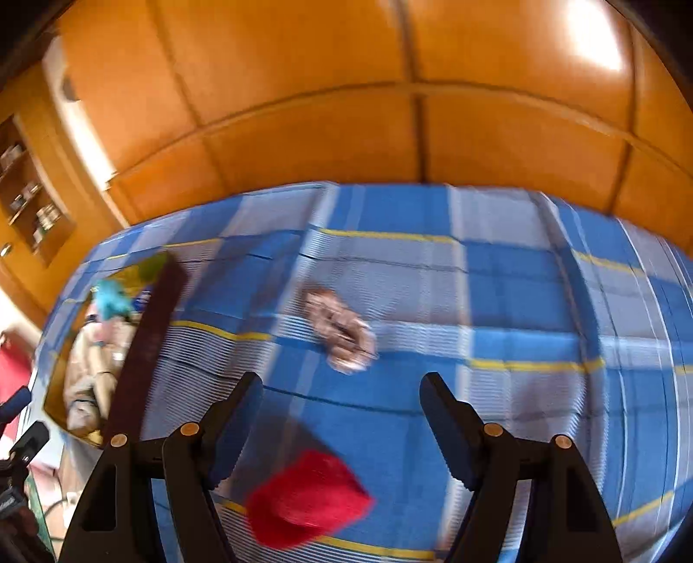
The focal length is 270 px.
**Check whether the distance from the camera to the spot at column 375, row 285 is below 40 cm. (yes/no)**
Yes.

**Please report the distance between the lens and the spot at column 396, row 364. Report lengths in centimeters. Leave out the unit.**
21.2

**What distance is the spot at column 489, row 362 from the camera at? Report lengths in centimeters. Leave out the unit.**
19.5

